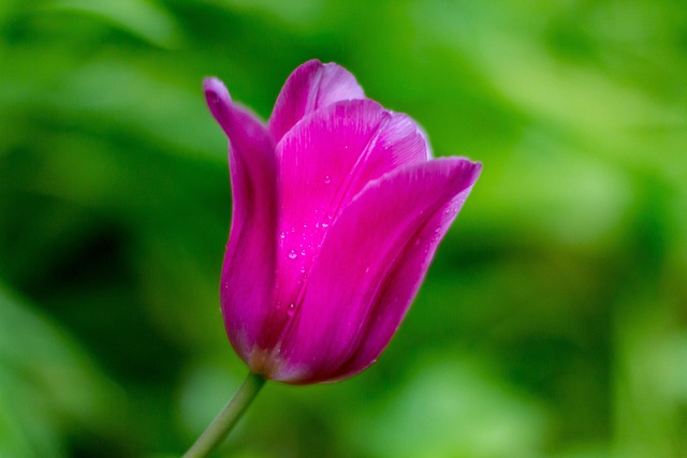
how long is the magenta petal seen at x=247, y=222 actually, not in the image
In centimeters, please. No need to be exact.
5cm.

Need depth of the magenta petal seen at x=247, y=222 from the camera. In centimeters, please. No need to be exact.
31cm.

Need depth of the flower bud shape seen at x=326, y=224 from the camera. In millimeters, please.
315mm.

